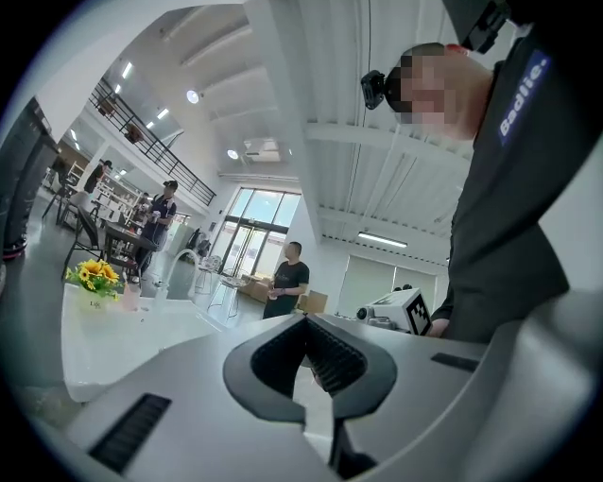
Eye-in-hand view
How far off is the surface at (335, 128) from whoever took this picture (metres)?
1.371 metres.
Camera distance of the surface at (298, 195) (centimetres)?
610.3 centimetres.
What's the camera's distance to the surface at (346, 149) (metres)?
1.651 metres.
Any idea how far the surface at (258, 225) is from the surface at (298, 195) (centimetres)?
216.3 centimetres.
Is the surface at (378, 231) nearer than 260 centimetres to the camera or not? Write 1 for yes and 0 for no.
0
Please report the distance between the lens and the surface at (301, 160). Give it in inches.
69.1 inches.
